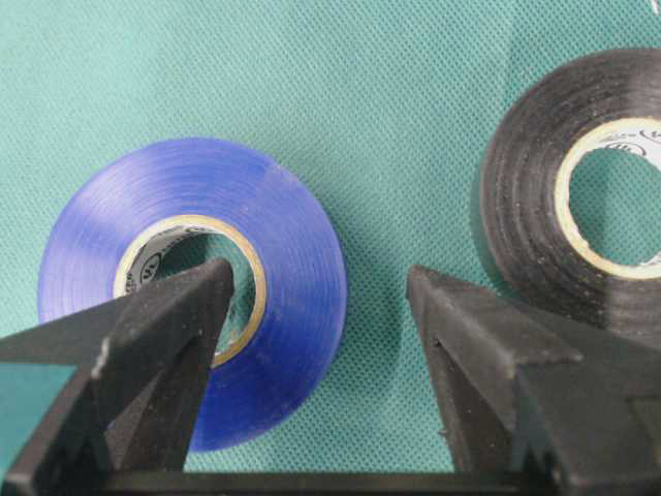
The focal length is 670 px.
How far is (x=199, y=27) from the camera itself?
18.3 cm

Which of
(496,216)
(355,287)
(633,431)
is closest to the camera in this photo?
(633,431)

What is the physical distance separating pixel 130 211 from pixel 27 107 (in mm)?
52

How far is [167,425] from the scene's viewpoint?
0.122m

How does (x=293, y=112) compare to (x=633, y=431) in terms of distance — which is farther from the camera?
(x=293, y=112)

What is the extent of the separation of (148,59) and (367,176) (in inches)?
2.69

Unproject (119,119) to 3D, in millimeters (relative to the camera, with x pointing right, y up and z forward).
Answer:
(-56, 38, 183)

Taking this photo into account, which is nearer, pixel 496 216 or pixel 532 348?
pixel 532 348

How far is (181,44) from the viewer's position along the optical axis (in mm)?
183

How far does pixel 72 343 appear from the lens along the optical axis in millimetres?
96

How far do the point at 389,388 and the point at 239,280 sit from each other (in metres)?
0.048

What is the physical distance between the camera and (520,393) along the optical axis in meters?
0.090

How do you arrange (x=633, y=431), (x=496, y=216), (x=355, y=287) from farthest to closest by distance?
(x=355, y=287) > (x=496, y=216) > (x=633, y=431)

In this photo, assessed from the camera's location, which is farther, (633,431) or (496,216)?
(496,216)

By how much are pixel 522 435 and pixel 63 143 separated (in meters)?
0.145

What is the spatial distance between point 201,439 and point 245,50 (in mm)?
102

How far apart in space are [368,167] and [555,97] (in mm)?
49

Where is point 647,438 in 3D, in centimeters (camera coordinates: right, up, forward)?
(3.8, -2.1, 7.8)

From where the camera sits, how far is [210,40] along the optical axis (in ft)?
0.598

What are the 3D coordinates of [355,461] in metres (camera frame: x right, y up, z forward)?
(0.007, -0.052, 0.170)

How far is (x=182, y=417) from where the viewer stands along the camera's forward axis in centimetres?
12.9

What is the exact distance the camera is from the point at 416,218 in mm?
174

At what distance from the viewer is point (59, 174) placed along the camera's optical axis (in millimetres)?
183
